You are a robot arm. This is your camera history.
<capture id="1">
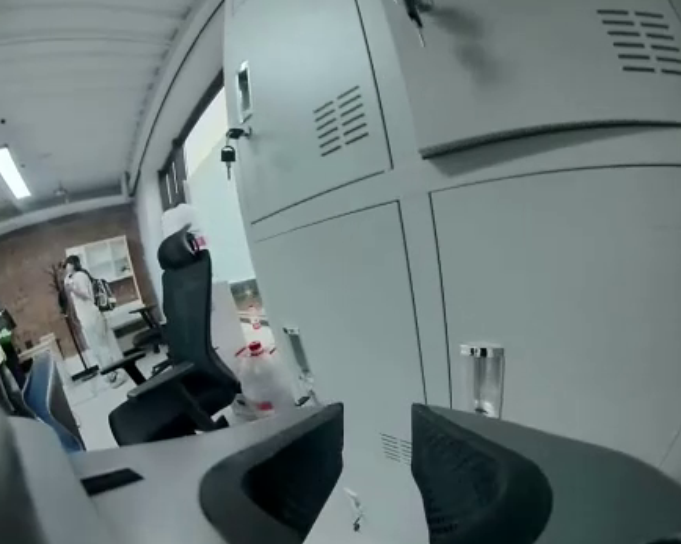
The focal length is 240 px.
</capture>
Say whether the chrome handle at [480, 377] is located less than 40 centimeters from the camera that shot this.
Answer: Yes.
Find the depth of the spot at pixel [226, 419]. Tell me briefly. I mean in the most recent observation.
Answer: Its depth is about 126.2 centimeters.
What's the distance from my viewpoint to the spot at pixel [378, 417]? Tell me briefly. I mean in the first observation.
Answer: 30.4 centimeters or so.
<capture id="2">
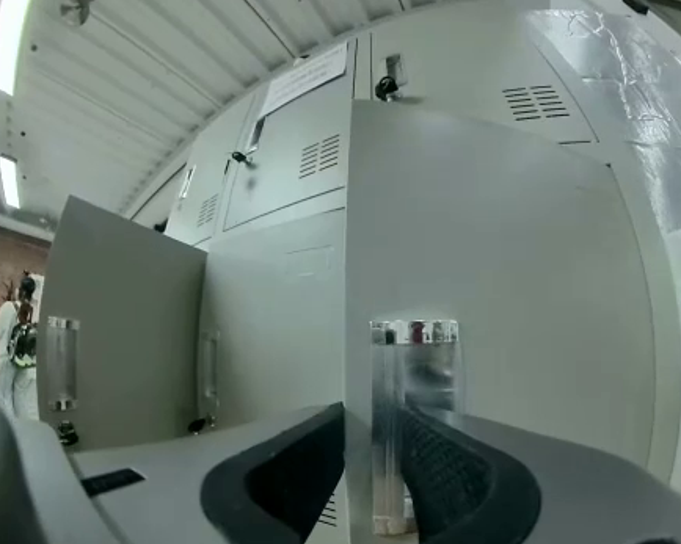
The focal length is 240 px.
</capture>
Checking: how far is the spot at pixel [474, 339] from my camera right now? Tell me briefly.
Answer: Close to 16.2 centimeters.
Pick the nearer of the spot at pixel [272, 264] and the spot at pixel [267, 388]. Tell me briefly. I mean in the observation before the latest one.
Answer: That would be the spot at pixel [272, 264].
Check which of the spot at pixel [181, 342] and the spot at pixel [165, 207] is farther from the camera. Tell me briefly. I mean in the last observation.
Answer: the spot at pixel [165, 207]
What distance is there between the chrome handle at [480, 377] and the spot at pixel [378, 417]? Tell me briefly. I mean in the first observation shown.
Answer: 17.6 centimeters
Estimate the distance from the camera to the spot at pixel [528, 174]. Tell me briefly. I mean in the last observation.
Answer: That's 17.6 centimeters.
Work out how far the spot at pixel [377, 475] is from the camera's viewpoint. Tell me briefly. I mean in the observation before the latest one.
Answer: It's 34.8 centimeters away.
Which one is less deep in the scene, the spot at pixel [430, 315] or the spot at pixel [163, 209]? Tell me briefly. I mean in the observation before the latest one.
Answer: Looks like the spot at pixel [430, 315].
